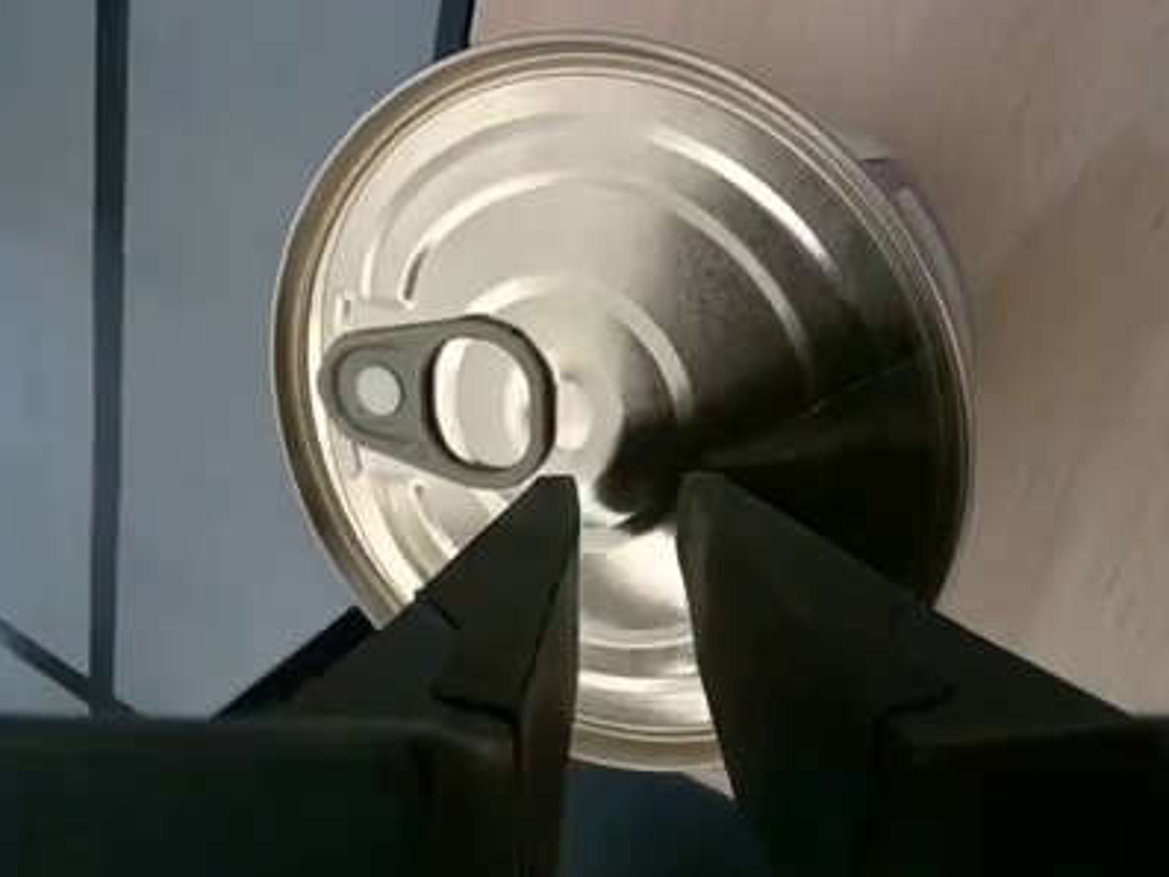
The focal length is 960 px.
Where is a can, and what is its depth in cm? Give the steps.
Pixel: (584, 195)
Endpoints: (319, 176), (938, 591)
Apparent span = √((938 − 319)² + (591 − 176)²) = 745 px
Actual span ≈ 9.0 cm
Depth = focal length × actual span / apparent span = 960 × 9.0 / 745 = 11.6 cm
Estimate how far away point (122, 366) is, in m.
1.242
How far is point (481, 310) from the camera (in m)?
0.119
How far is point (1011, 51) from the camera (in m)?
0.137
